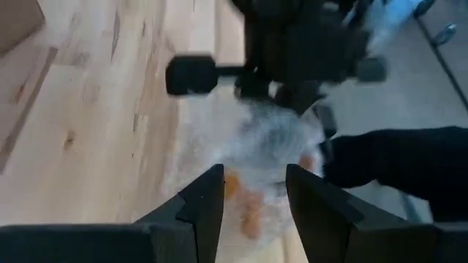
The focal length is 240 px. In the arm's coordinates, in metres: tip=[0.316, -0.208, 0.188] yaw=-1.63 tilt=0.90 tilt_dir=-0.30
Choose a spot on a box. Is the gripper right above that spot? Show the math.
Box: pixel (22, 15)
Going straight down, the gripper lands at: (196, 231)
Offset right in the picture ≈ -0.253 m
Offset up in the picture ≈ 0.249 m
Picture right, in the arm's axes = (cos(yaw), sin(yaw)) = (cos(-1.63), sin(-1.63)) = (-0.059, -0.998)
Picture up, in the arm's axes = (-sin(yaw), cos(yaw)) = (0.998, -0.059)
Move = offset right × picture right + offset up × picture up = -0.253 × (-0.059, -0.998) + 0.249 × (0.998, -0.059) = (0.263, 0.238) m
Goal = tip + move = (0.316, -0.208) + (0.263, 0.238) = (0.579, 0.030) m
Distance to move = √(0.263² + 0.238²) = 0.355 m
Lined up (within 0.02 m)? 0.355 ≥ 0.02, so no
